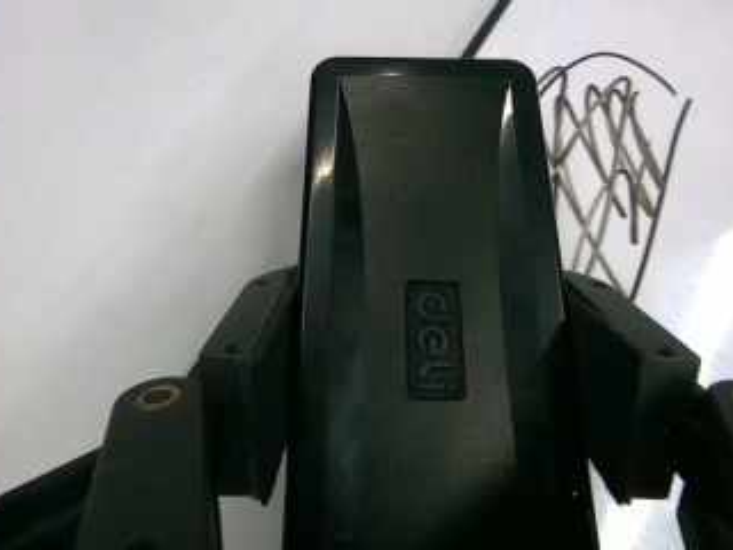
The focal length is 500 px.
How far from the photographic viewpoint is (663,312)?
119 mm

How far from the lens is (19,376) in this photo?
0.128m

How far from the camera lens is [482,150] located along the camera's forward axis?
0.293 feet

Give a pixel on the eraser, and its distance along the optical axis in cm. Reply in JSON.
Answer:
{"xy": [427, 321], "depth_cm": 8.1}

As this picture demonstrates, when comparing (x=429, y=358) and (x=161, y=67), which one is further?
(x=161, y=67)

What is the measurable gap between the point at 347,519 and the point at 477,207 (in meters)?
0.054

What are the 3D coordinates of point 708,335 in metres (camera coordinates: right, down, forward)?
(0.083, 0.015, 0.117)

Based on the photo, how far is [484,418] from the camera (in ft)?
0.250

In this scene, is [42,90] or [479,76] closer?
[479,76]

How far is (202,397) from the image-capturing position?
0.216 ft

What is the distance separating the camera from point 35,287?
0.136 m

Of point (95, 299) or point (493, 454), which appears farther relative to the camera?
point (95, 299)

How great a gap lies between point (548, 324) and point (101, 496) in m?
0.066

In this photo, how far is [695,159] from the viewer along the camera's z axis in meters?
0.133

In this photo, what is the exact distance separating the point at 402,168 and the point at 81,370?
98 millimetres

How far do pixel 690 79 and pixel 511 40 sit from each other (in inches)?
2.10

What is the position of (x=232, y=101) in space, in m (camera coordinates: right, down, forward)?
(-0.041, -0.053, 0.154)

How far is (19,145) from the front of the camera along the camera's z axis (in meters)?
0.153
